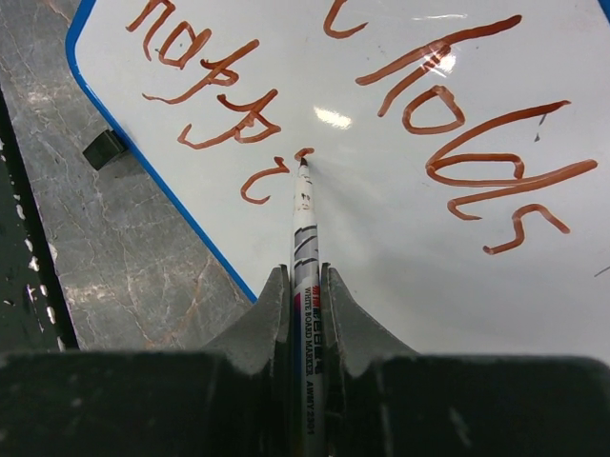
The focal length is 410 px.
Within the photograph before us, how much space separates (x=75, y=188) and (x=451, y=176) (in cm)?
21.9

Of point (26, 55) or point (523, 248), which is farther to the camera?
point (26, 55)

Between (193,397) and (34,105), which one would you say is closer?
(193,397)

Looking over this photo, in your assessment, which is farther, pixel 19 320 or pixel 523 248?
pixel 19 320

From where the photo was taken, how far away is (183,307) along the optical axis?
0.884 feet

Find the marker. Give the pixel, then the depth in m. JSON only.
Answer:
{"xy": [304, 224], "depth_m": 0.151}

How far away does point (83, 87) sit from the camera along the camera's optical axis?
8.74 inches

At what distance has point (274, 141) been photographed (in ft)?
0.606

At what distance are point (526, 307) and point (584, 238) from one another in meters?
0.038

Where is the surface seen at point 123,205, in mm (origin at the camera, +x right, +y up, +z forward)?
(-113, 14, 257)

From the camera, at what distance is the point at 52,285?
25.9 cm

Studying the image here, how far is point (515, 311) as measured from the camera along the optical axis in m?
0.170

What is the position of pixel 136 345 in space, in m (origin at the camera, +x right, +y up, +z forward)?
(-0.109, -0.076, 0.269)

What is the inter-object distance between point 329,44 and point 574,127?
8.8 centimetres

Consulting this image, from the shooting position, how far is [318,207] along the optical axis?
0.629 ft

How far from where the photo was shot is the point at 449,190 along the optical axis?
0.158m

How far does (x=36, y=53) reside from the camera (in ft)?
0.793

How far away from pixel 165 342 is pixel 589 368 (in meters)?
0.272
